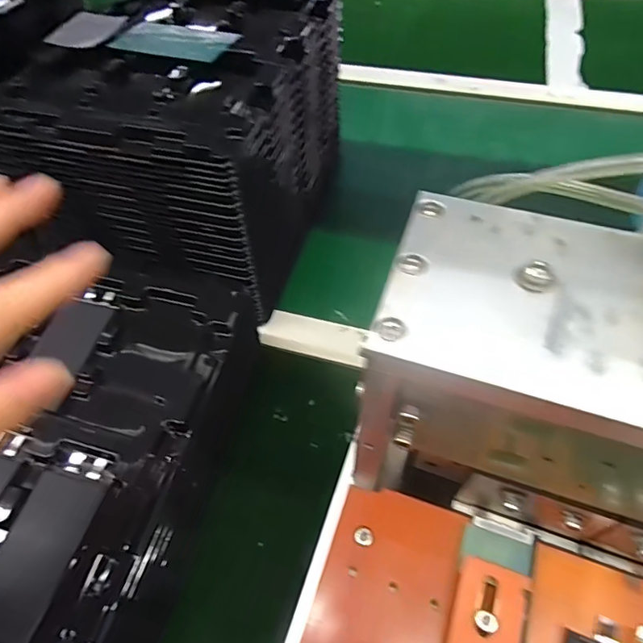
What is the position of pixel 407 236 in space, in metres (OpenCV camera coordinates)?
(0.032, -0.032, 0.189)

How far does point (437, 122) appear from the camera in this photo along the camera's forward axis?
629mm

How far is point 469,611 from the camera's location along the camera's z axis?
225 millimetres

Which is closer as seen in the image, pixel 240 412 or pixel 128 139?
pixel 128 139

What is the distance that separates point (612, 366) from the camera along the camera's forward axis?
15.6 cm

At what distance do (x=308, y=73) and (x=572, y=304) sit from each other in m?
0.33

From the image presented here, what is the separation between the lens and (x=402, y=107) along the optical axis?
0.61 m

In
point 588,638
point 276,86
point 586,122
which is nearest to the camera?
point 588,638

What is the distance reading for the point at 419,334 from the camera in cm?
16.5

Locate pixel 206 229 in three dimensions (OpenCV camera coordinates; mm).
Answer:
(-89, -71, 376)

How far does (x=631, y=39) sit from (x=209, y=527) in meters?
0.89

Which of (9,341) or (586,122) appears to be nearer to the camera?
(9,341)

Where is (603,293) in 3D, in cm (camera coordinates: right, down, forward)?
(9.5, -1.0, 17.2)

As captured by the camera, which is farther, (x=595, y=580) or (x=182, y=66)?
(x=182, y=66)

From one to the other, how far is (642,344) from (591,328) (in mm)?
15

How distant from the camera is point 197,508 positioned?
0.34 metres

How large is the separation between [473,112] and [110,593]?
620 mm

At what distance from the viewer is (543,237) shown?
0.614 ft

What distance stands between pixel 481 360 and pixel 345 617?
0.15 m

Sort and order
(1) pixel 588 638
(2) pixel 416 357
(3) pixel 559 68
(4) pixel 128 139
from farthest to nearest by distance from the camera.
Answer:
1. (3) pixel 559 68
2. (4) pixel 128 139
3. (1) pixel 588 638
4. (2) pixel 416 357

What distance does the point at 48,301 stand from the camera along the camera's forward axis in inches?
7.02

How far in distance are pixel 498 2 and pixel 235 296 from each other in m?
0.76

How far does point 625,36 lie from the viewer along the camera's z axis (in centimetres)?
76.3
